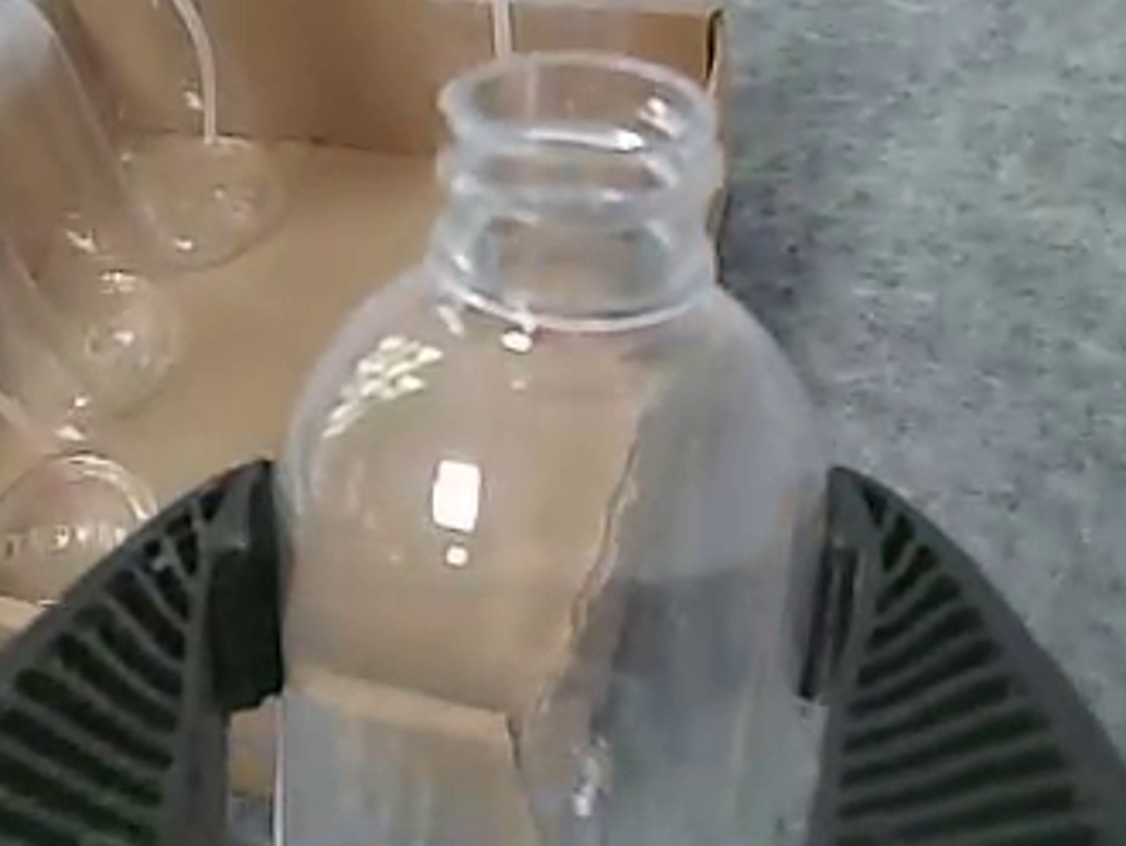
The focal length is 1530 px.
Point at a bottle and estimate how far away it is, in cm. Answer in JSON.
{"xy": [554, 489], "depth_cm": 11.8}
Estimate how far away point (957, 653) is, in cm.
10.4
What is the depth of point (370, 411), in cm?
12.2
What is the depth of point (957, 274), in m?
0.32
